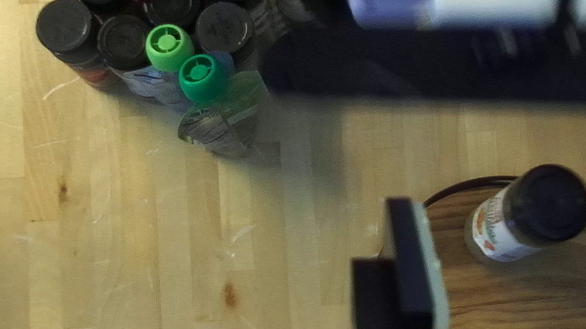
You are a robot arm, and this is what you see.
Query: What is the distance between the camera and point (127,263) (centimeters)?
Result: 64.1 cm.
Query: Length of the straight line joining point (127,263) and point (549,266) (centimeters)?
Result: 36.5 cm.
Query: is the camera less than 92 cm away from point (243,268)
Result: Yes.
